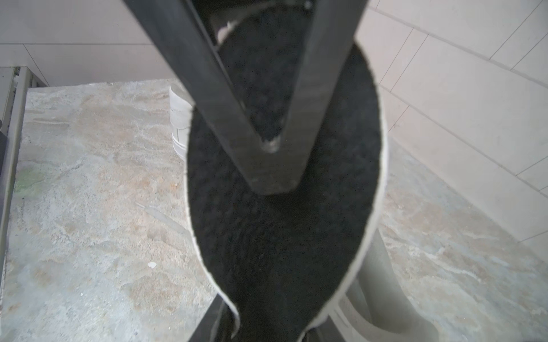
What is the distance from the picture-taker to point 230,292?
74 mm

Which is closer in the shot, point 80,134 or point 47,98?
point 80,134

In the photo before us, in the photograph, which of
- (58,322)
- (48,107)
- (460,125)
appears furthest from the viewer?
(460,125)

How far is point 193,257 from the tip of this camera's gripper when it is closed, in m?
0.180

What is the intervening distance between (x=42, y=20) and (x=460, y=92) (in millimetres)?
885

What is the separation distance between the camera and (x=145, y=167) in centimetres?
31.7

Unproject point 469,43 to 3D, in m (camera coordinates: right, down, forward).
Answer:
(0.408, -0.258, 0.385)

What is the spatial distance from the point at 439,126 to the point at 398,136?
8.5 cm

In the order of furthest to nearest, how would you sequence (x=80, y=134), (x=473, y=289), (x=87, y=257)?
1. (x=80, y=134)
2. (x=473, y=289)
3. (x=87, y=257)

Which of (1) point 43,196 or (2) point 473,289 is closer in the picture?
(1) point 43,196

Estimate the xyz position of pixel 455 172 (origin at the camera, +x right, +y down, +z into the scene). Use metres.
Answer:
(0.440, -0.019, 0.443)

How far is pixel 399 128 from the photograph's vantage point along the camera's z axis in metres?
0.514

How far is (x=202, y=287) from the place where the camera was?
0.227m

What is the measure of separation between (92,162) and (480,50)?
73.0 centimetres

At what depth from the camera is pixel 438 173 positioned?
0.455 meters

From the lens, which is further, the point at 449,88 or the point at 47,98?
the point at 449,88

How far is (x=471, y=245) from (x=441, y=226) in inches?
2.01

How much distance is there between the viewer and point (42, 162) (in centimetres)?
28.9

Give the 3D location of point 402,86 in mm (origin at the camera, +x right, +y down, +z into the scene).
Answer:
(347, -224, 487)

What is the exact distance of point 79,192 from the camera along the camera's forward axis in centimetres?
27.1

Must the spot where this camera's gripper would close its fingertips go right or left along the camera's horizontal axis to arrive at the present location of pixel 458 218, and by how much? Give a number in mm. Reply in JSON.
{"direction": "right", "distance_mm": 377}

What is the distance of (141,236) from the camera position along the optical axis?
0.250 m

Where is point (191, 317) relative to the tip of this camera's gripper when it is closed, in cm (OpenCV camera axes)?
(-8.0, 8.7, 11.2)

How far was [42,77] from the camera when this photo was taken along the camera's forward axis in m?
0.436

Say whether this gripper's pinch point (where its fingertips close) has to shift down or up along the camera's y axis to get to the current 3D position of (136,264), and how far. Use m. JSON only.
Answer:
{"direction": "down", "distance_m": 0.041}

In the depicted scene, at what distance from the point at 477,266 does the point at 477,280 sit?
2.8 centimetres

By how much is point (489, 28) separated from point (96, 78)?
85.3cm
